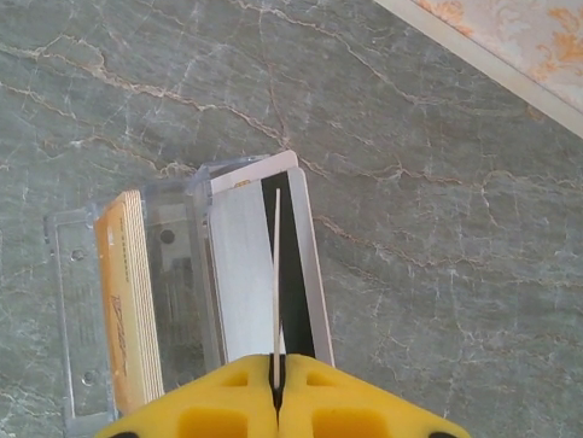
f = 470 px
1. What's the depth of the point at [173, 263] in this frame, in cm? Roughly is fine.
It's 18 centimetres away.
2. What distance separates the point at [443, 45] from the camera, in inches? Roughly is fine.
Its depth is about 11 inches.
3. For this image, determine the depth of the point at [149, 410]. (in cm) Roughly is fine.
The point at [149, 410] sits about 7 centimetres away.
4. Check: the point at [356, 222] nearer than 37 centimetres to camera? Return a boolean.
true
